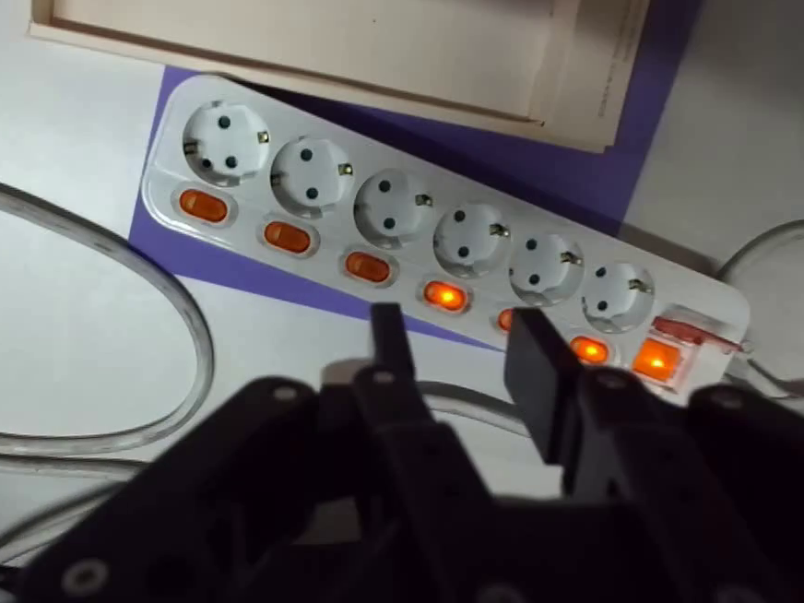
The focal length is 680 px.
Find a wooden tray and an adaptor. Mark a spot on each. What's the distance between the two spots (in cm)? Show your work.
Wooden tray: at (597, 50), depth ~ 33.0 cm
Adaptor: at (420, 248), depth ~ 33.1 cm
Gap across the image ~ 12.9 cm
Depth gap = 33.1 - 33.0 = 0.1 cm
Distance = sqrt(gap across the image**2 + depth gap**2) = sqrt(12.9**2 + 0.1**2) = 12.9 cm
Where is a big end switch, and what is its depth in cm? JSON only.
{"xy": [656, 360], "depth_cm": 36.0}
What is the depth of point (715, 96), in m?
0.37
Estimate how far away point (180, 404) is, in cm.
37.7
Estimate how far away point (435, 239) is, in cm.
34.2
